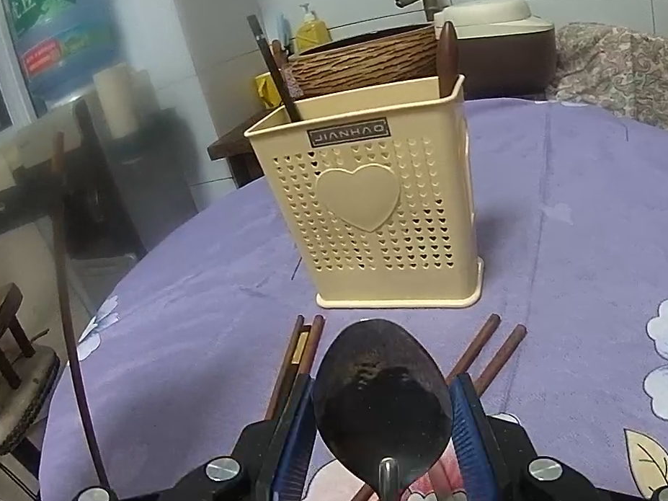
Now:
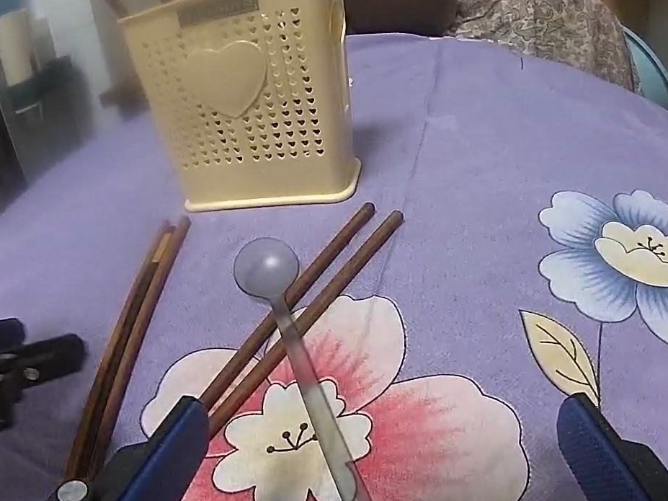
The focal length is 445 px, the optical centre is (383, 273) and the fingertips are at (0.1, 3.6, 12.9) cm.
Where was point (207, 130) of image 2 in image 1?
[340, 239]
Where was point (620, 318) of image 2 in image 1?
out of view
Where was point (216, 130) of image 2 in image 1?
[349, 240]
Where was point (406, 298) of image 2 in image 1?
[528, 416]
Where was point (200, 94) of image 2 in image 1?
[334, 208]
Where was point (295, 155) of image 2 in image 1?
[426, 266]
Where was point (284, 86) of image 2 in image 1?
[417, 206]
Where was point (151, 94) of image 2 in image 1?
[284, 205]
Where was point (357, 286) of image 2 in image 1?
[486, 402]
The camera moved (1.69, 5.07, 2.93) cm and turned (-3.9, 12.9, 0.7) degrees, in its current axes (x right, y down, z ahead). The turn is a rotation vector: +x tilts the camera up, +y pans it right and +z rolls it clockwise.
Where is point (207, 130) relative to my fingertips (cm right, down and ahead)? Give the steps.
Same point in image 1: (340, 239)
Lens distortion: too large to triangulate
Estimated depth ≈ 26.5 cm
Right of the camera ≈ -11.6 cm
Down from the camera ≈ -9.4 cm
Offset = (right, down, depth) − fingertips = (-11.6, -9.4, 26.5) − (0.1, 3.6, 12.9) = (-11.7, -13.0, 13.6) cm
Between the fingers? no
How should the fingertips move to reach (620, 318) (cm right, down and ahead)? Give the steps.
Same point in image 1: out of view, so can't triangulate
Estimated depth ≈ 19.4 cm
Right of the camera ≈ 11.6 cm
Down from the camera ≈ 2.2 cm
Offset = (right, down, depth) − fingertips = (11.6, 2.2, 19.4) − (0.1, 3.6, 12.9) = (11.5, -1.4, 6.5) cm
Between the fingers? no
